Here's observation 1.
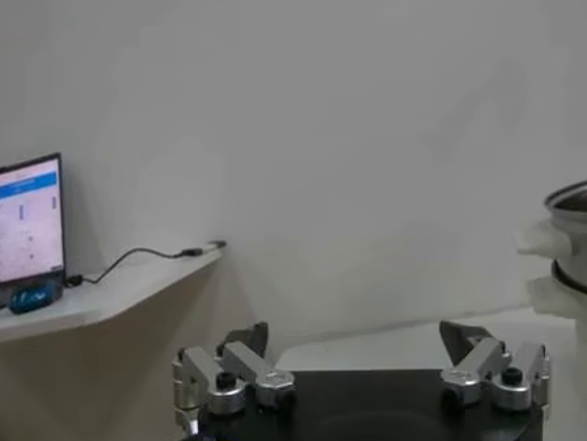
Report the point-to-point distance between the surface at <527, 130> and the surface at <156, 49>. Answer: 65.3 centimetres
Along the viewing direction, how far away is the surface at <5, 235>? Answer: 86.3 centimetres
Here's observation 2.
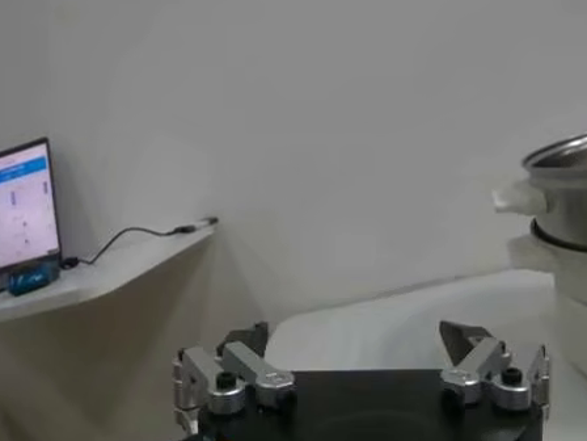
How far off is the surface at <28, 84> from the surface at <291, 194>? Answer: 54.9 centimetres
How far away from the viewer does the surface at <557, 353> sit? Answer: 45.5 centimetres
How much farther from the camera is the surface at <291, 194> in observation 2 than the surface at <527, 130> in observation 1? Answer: 13.1 centimetres
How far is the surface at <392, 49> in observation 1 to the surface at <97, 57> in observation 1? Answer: 53.7 centimetres
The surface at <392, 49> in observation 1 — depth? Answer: 69.4 centimetres
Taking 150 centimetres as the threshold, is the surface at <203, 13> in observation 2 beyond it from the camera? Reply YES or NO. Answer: NO
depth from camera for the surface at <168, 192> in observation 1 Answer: 83.4 centimetres
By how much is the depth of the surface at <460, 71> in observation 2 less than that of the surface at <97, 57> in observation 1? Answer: 14.8 centimetres
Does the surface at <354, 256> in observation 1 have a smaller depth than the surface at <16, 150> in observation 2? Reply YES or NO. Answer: YES
